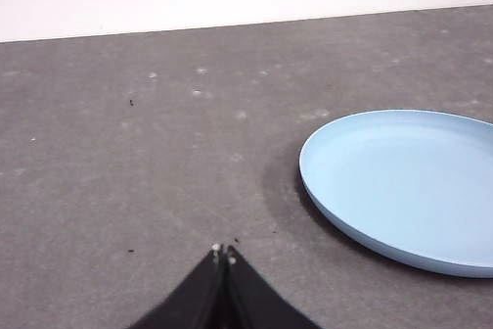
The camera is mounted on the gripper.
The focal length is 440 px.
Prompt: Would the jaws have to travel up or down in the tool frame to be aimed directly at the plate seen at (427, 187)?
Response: down

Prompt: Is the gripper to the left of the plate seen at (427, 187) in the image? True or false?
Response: true

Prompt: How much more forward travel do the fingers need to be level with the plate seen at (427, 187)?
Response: 8.2 in

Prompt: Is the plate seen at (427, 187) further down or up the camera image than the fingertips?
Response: up

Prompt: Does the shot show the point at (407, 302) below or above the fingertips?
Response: below

